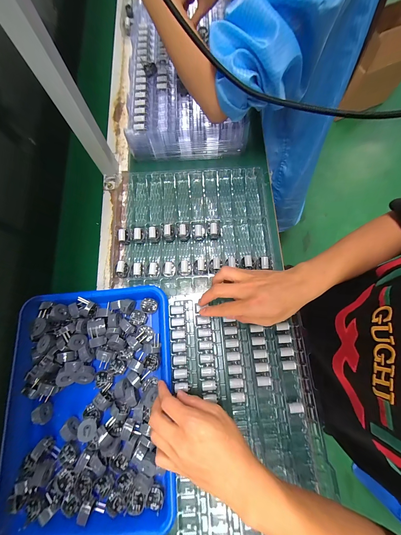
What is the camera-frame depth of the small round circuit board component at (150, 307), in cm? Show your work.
Edge pixels: (140, 306), (157, 306)
Actual span parallel to the image plane ≈ 3.0 cm
Span in the image = 157 − 140 = 17 px
Focal length ≈ 210 px
Depth = focal length × actual span ÷ span in the image = 210 × 3.0 ÷ 17 = 37.1 cm
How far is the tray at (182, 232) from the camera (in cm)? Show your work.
Edge pixels: (115, 233), (269, 233)
Actual span parallel to the image plane ≈ 28.9 cm
Span in the image = 269 − 115 = 154 px
Depth = focal length × actual span ÷ span in the image = 210 × 28.9 ÷ 154 = 39.4 cm
